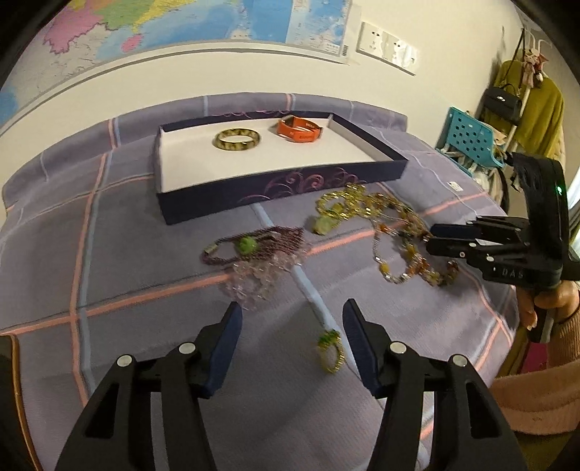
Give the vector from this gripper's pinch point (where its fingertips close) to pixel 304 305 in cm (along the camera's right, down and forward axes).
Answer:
(0.9, 0.2, 1.1)

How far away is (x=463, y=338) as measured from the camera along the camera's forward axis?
0.438ft

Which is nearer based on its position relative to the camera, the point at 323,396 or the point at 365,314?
the point at 323,396

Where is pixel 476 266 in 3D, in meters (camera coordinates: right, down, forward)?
(0.169, 0.014, 0.150)

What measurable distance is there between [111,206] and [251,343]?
191 mm

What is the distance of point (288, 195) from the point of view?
20.9cm

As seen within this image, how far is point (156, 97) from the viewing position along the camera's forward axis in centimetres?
26.6

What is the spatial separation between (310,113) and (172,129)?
232 mm

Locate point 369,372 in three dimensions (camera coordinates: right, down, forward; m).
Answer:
(0.029, 0.045, 0.069)

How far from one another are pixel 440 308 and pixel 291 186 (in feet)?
0.57

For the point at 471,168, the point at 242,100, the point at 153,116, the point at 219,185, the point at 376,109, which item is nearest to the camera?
the point at 219,185

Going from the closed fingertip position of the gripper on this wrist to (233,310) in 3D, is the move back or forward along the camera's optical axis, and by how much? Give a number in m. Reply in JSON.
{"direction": "back", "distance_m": 0.023}

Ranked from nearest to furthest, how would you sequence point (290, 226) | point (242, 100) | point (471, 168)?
1. point (290, 226)
2. point (242, 100)
3. point (471, 168)

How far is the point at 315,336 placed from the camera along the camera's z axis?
129mm

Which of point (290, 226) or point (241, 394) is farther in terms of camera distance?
point (290, 226)

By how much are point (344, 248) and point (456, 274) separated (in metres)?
0.13

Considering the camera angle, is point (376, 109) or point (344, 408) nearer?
point (344, 408)

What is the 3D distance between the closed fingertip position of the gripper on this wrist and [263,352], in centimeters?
3.1

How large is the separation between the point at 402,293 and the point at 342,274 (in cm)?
5.3

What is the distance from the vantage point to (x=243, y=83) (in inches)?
12.78

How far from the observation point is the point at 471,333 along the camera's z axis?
0.14 meters

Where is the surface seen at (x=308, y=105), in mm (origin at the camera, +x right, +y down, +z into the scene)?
(38, -305, 398)

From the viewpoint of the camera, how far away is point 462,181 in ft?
1.18

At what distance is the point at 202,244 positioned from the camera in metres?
0.16

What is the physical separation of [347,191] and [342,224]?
56mm

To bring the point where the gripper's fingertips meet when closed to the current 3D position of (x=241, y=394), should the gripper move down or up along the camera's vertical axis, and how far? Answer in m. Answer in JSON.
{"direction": "down", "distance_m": 0.043}

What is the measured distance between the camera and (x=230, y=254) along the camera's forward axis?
158 mm
